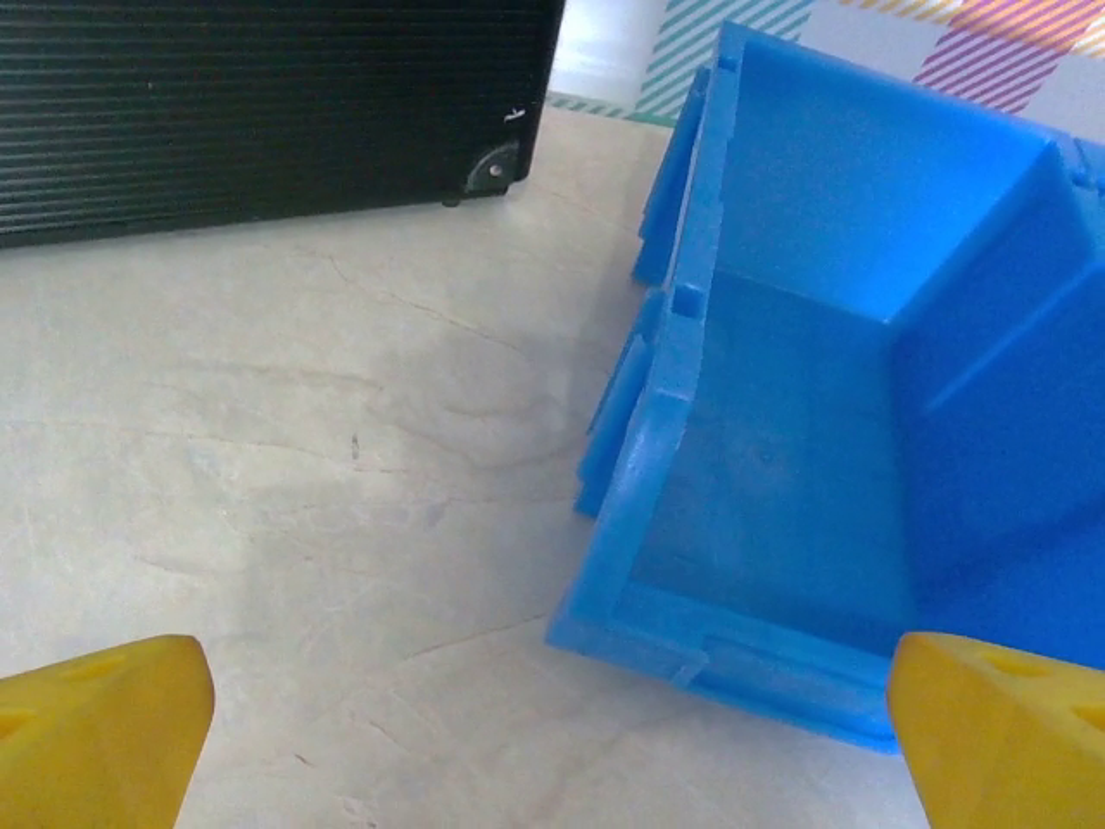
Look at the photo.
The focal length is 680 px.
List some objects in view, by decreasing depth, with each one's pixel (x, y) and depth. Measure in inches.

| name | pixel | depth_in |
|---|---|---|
| striped cloth | [574, 102] | 17.6 |
| striped cloth | [995, 54] | 16.6 |
| blue plastic bin | [855, 401] | 12.6 |

